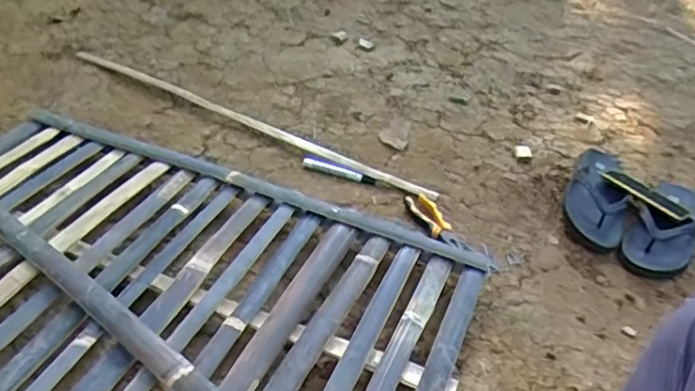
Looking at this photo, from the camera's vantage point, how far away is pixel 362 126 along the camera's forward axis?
1.295 metres

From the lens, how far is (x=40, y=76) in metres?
1.358

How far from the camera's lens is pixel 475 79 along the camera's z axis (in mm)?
1543

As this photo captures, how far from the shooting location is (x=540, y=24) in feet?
6.326

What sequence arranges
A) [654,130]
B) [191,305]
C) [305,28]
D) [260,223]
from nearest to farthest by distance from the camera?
[191,305] → [260,223] → [654,130] → [305,28]

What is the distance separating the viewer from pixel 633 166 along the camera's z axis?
4.103 ft

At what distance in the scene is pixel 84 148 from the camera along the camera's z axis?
3.572 ft

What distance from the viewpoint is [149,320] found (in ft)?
2.518

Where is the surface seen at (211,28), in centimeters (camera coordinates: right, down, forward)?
(-38.3, -47.0, 168.6)

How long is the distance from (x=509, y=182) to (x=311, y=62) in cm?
65.2

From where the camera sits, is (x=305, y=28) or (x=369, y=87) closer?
(x=369, y=87)

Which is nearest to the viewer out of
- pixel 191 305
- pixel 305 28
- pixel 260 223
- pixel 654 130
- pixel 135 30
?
pixel 191 305

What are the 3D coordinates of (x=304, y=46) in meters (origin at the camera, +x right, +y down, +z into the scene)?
(-0.117, -0.407, 1.635)

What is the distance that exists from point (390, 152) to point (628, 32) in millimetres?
1111

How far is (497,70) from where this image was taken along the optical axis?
159.7 cm

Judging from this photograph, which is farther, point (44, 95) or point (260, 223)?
point (44, 95)

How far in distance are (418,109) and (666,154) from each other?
0.551 metres

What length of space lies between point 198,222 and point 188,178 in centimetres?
10.1

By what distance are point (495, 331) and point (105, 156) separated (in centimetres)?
73.0

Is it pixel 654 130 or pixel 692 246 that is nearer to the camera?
pixel 692 246

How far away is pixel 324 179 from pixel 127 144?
1.199 feet

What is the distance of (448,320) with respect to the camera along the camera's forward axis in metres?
0.817

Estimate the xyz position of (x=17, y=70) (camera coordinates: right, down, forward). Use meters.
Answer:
(-0.753, -0.284, 1.364)
